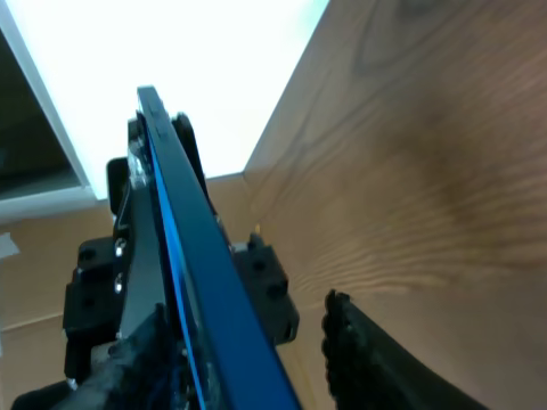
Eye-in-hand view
Query: In this picture, how far from the camera is the surface at 442,88?
Result: 34.0 centimeters
Query: Is the distance from the camera to the surface at 529,336 greater than the distance to the surface at 408,111? (yes/no)
Result: no
Query: What distance is the surface at 83,236 from the camera at?
Result: 76.2 centimeters
Query: Camera-to-surface at 447,239 range?
Result: 37.2 centimeters
Query: What is the depth value of the surface at 517,272?
Result: 31.3 centimeters
